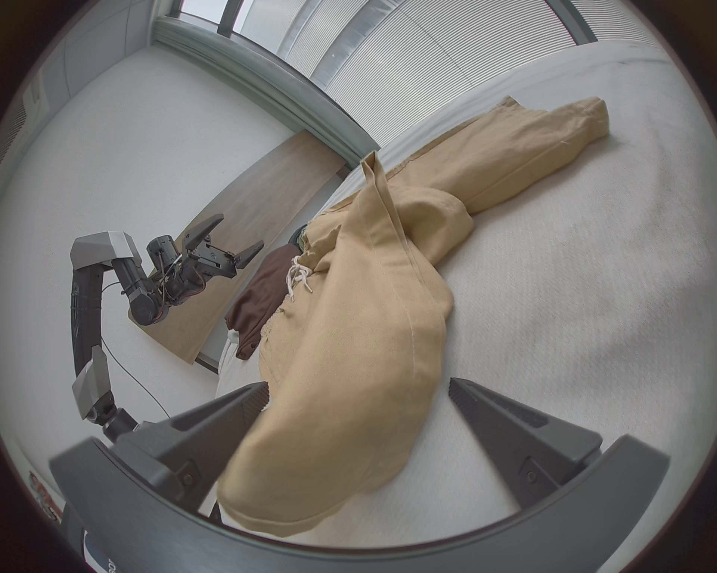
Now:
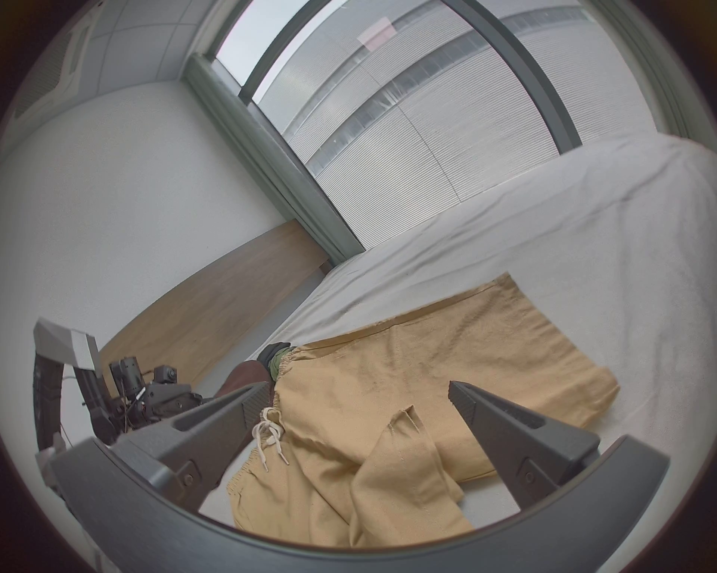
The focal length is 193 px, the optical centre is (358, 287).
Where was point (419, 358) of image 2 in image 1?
[433, 167]
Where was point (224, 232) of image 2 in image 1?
[236, 155]
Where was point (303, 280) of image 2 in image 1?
[323, 186]
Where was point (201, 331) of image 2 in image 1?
[232, 245]
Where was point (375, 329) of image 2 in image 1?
[393, 172]
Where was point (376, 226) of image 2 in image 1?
[391, 122]
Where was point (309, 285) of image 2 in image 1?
[329, 190]
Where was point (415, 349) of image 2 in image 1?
[429, 165]
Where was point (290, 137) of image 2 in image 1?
[284, 52]
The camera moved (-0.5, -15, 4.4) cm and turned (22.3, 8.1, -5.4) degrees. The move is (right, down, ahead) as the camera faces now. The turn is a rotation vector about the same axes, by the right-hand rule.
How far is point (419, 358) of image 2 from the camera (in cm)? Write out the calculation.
Same point in image 1: (433, 167)
Lens distortion: too large to triangulate
Depth ≈ 24.5 cm
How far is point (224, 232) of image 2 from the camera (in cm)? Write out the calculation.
Same point in image 1: (236, 155)
Lens distortion: too large to triangulate
Depth ≈ 101.2 cm
